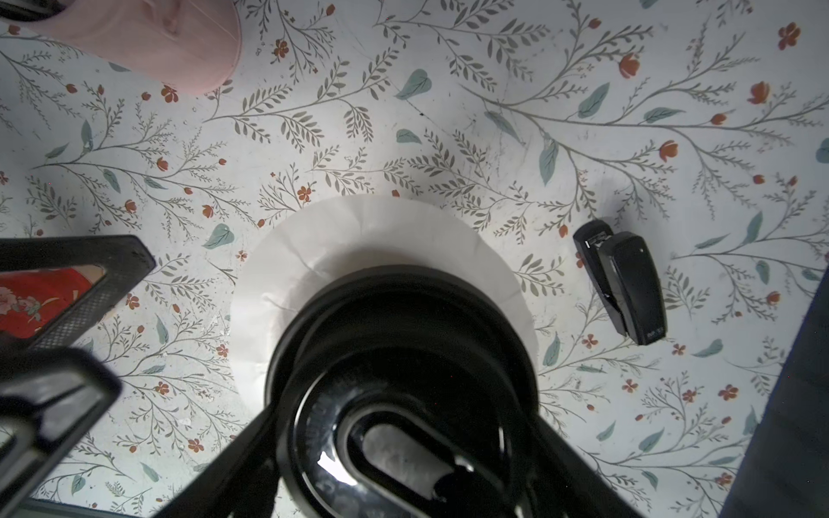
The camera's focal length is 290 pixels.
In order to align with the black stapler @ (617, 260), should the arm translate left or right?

The answer is right.

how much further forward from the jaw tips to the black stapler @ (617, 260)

That'd be 13.7 centimeters.

